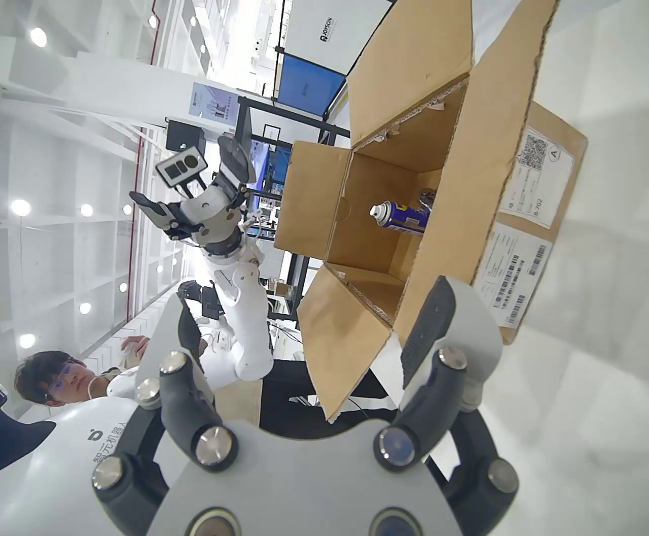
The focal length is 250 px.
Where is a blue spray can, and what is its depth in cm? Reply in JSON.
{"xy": [400, 216], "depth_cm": 38.5}
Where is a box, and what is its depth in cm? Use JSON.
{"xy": [386, 111], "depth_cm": 32.5}
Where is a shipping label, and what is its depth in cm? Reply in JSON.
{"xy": [526, 239], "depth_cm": 24.2}
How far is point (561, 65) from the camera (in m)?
0.25
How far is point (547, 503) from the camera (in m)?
0.20
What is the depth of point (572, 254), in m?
0.23
